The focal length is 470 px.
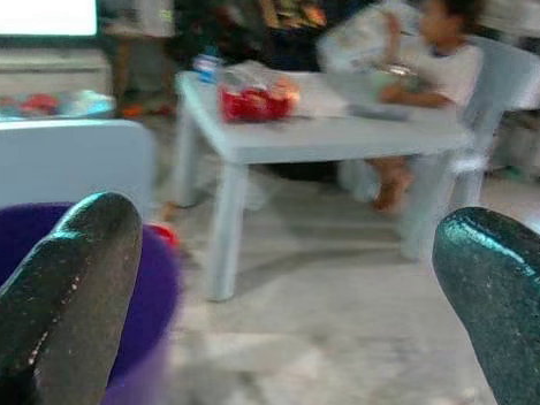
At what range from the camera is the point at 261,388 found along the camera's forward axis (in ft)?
3.356

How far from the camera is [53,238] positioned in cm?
7.7

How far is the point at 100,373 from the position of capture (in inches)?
3.14

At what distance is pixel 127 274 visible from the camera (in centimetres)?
9.3

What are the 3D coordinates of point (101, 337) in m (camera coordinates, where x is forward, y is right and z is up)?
(0.078, -0.028, -0.023)

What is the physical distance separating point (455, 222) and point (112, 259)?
0.067 meters

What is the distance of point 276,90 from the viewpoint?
1.084 metres

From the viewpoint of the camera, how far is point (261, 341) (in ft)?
3.692

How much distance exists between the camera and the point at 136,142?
0.656m

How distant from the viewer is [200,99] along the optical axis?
1171 millimetres

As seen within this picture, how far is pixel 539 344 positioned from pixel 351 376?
108.6 centimetres

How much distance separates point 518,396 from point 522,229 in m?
0.028

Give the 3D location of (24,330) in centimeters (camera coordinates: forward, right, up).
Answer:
(5.8, -3.1, -1.6)

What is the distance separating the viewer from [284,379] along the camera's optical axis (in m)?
1.049

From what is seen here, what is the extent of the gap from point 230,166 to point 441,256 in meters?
0.931

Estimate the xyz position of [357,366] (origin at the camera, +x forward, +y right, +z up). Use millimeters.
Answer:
(1107, 201, -380)
